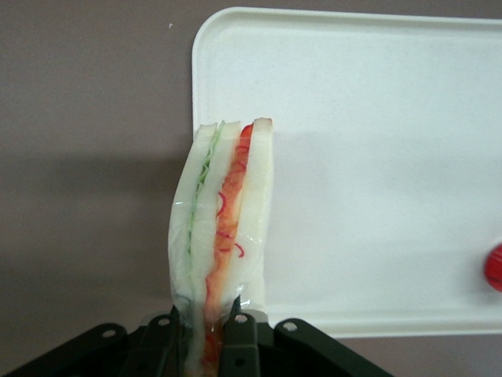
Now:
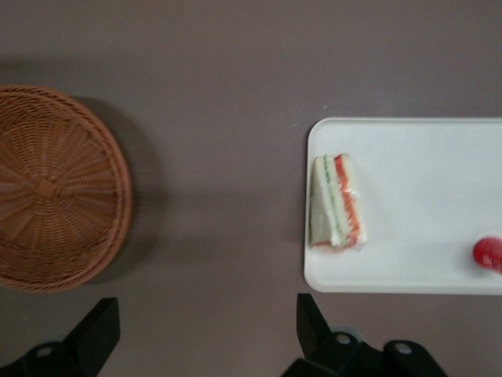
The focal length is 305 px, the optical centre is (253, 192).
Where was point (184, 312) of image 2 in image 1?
out of view
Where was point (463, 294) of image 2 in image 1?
[463, 332]
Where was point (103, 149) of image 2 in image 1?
out of view
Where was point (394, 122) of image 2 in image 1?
[364, 25]
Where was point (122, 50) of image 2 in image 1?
out of view
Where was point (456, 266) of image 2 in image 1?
[456, 289]
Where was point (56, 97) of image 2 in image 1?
out of view
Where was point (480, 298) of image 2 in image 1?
[489, 336]
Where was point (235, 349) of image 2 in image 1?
out of view
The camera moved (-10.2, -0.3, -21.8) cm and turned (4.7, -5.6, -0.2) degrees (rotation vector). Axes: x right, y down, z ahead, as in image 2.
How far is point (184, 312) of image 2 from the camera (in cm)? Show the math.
Match in image 1: out of view, so can't triangulate
Depth ≈ 49.7 cm
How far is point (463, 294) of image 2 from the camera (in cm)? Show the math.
Match in image 1: (463, 332)
Lens distortion: small
Without the rotation = (463, 332) rotated by (-4.7, 5.6, 0.2) degrees = (521, 377)
Parallax in y = 377 - 294 = 83 px
Pixels from centre = 377 - 192 = 185 px
Depth = (focal length * move down - pixels from centre * move ahead) / parallax = (305 * (-0.3) - 185 * (-21.8)) / 83 = (-91.5 - (-4033)) / 83 = 3941.5 / 83 = 47.5 cm
